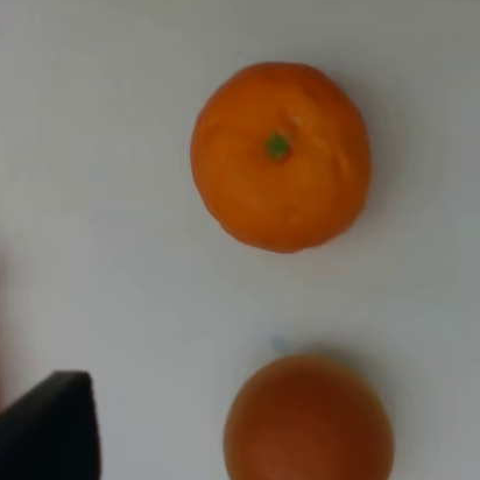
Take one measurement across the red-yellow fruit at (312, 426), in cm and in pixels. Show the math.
Actual size: about 6.8 cm
Edge pixels: (225, 426), (390, 426)
Size in the image = 390 - 225 = 165 px
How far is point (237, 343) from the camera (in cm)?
31.5
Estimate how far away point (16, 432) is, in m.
0.10
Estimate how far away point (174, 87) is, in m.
0.32
